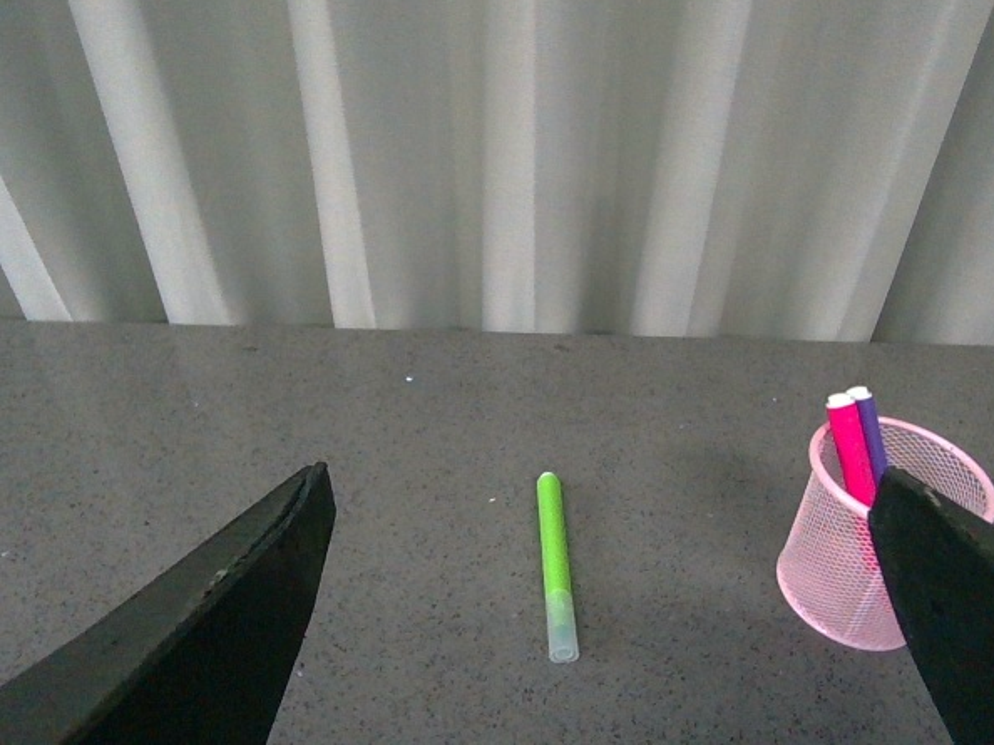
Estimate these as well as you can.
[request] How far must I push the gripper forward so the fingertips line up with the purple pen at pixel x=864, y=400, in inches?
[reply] 7.8
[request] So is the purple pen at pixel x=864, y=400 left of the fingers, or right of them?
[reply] right
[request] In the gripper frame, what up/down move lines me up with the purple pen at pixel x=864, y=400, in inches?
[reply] down 4.6
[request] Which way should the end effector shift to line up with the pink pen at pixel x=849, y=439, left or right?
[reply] right
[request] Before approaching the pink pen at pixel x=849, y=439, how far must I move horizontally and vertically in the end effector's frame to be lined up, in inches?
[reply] right 6.0, then down 5.5
